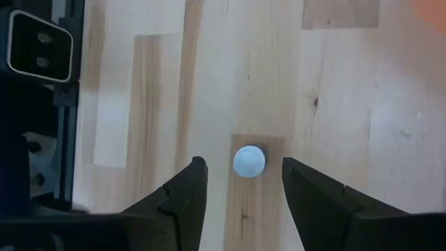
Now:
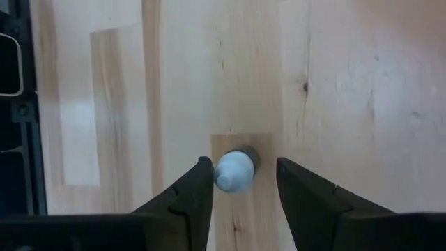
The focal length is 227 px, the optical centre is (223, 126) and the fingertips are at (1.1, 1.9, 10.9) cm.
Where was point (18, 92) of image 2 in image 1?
[66, 79]
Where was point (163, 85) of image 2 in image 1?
[194, 88]
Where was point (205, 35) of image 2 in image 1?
[236, 51]
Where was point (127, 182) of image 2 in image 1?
[151, 167]
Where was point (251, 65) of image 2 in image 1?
[272, 80]
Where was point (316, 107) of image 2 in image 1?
[323, 119]
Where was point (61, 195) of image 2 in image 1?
[88, 173]
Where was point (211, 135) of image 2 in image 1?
[232, 134]
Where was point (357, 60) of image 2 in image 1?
[360, 85]
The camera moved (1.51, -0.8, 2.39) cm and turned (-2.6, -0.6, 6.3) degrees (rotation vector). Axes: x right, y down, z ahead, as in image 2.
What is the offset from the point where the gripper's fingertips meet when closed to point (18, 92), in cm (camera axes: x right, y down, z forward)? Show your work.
Same point in image 1: (66, 79)
Lens distortion: small
Corrected for the turn = (66, 79) rotated by (2.6, 0.6, -6.3) degrees = (63, 86)
Parallax in x = 63 - 18 = 45 px
Pixels from centre = 63 - 223 = -160 px
Depth = (focal length * move right - pixels from centre * move ahead) / parallax = (227 * 1.51 - (-160) * 2.39) / 45 = (342.77 - (-382.4)) / 45 = 725.17 / 45 = 16.1 cm
Right of the camera ~ -14.8 cm
Down from the camera ~ -2.5 cm
Offset = (right, down, depth) - fingertips = (-14.8, -2.5, 16.1) - (1.1, 1.9, 10.9) = (-15.9, -4.4, 5.2) cm
Between the fingers? no
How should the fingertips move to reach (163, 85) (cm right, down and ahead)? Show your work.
Same point in image 1: (194, 88)
Lens distortion: small
Corrected for the turn = (194, 88) rotated by (2.6, 0.6, -6.3) degrees = (192, 81)
Parallax in x = 192 - 163 = 29 px
Pixels from centre = 192 - 223 = -31 px
Depth = (focal length * move right - pixels from centre * move ahead) / parallax = (227 * 1.51 - (-31) * 2.39) / 29 = (342.77 - (-74.09)) / 29 = 416.86 / 29 = 14.4 cm
Right of the camera = (x - centre x) * depth / focal length = (163 - 223) * 14.4 / 227 = -3.8 cm
Down from the camera = (y - centre y) * depth / focal length = (85 - 126) * 14.4 / 227 = -2.6 cm
Offset = (right, down, depth) - fingertips = (-3.8, -2.6, 14.4) - (1.1, 1.9, 10.9) = (-4.9, -4.5, 3.5) cm
Between the fingers? no
